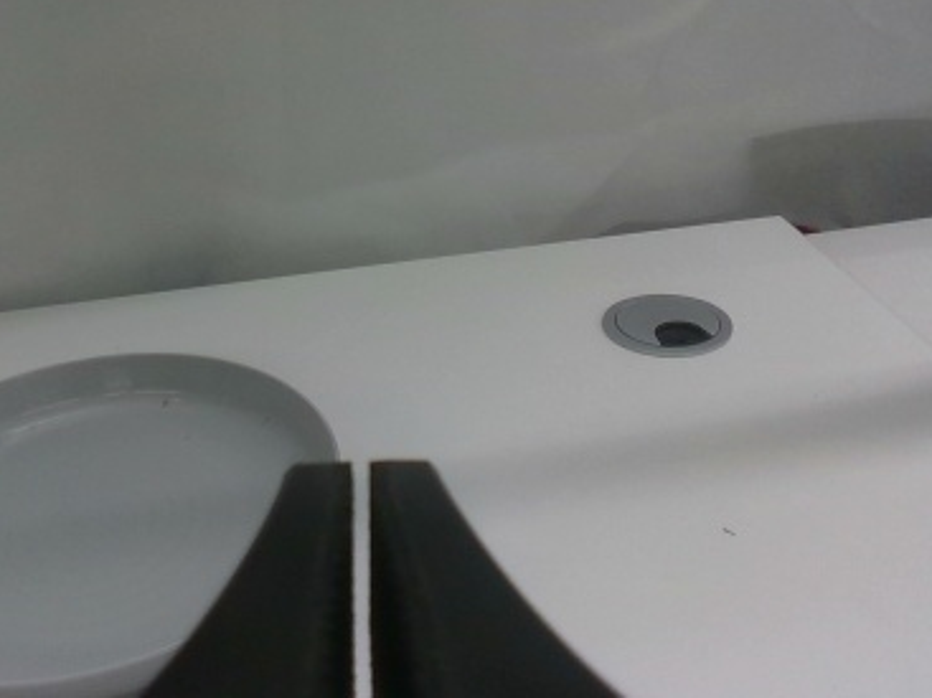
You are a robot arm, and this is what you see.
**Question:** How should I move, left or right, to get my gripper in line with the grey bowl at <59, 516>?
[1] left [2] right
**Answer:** [1]

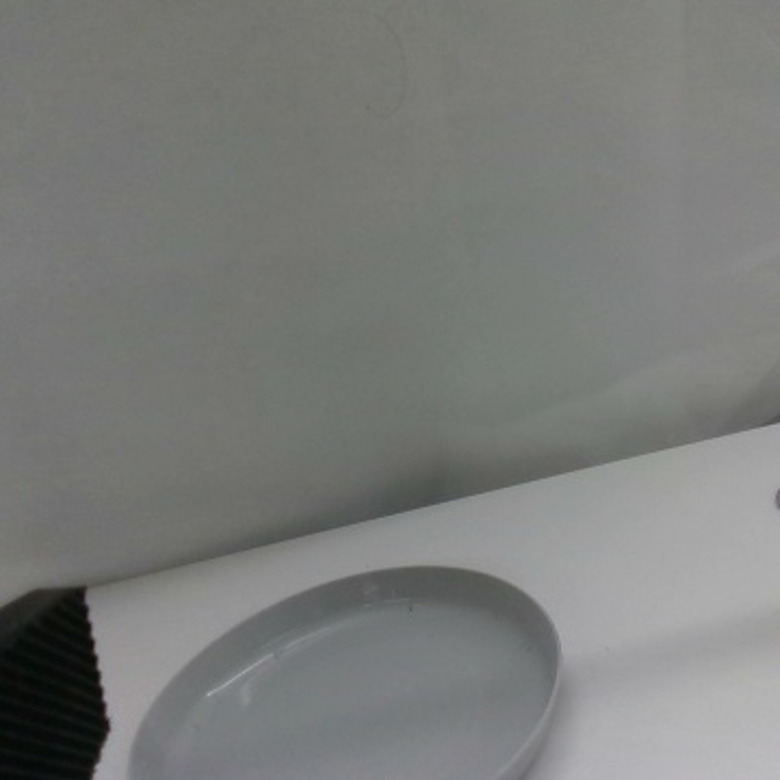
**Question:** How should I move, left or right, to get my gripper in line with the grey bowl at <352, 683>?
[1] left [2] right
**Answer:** [1]

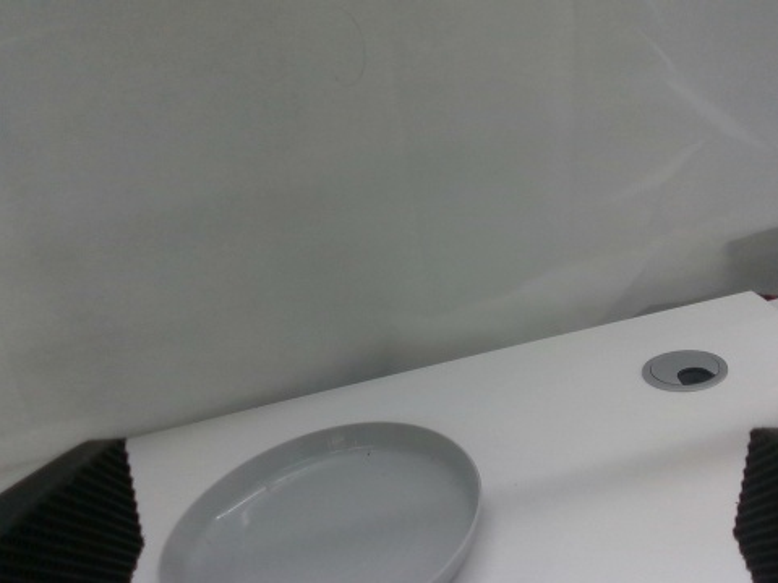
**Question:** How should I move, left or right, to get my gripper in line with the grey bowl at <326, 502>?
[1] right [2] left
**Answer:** [2]

